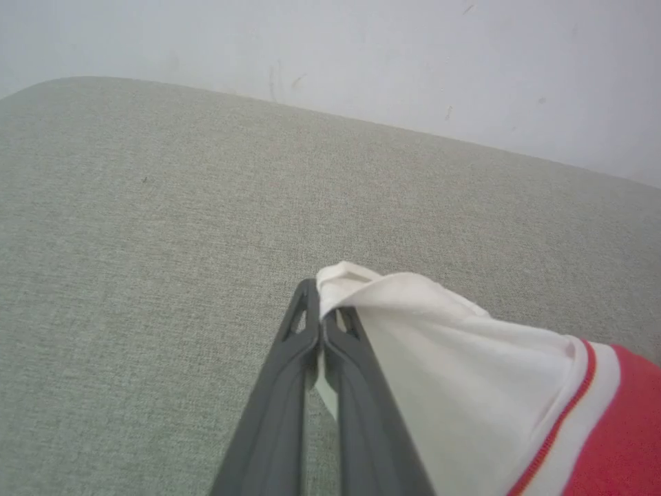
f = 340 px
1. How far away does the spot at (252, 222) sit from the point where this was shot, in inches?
8.4 in
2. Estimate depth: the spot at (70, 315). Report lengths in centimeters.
15.3 cm
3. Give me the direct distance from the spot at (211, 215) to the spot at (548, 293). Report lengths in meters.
0.219 m
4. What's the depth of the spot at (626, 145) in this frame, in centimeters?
50.6 cm
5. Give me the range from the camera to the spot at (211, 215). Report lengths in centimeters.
21.2 cm
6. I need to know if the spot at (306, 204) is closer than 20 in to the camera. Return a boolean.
true
